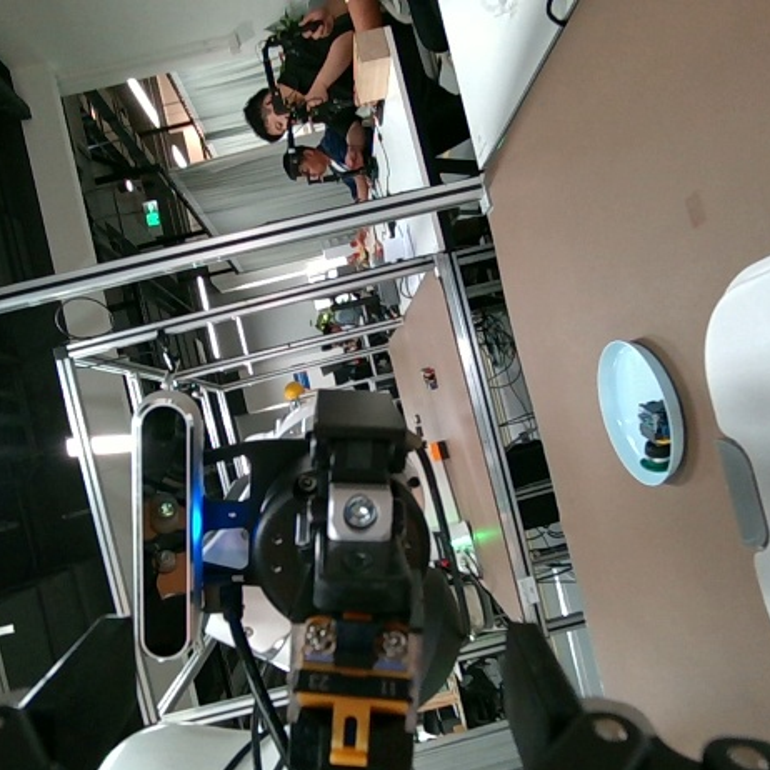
Gripper-to-switch @ (x=350, y=725) alignment offset, please. [mm] Positive means right and up.
Answer: 5, -66
The switch @ (x=350, y=725) — depth, in mm?
Answer: 234
